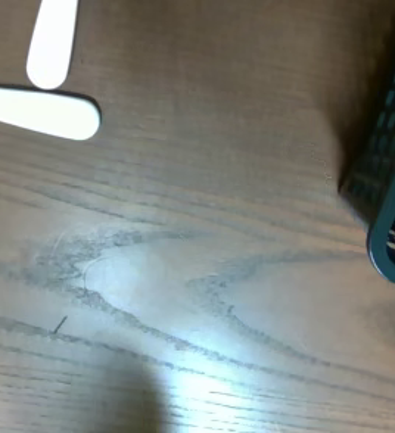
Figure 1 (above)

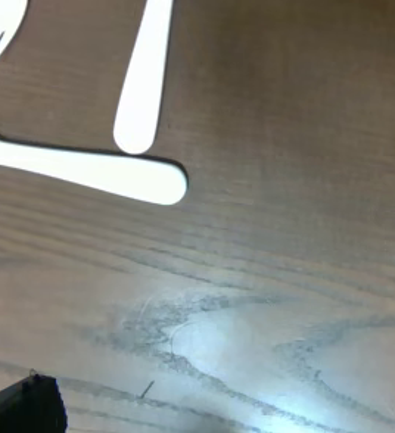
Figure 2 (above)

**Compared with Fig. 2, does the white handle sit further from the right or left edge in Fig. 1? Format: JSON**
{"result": "right"}

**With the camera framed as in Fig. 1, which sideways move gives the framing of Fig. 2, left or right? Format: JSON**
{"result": "left"}

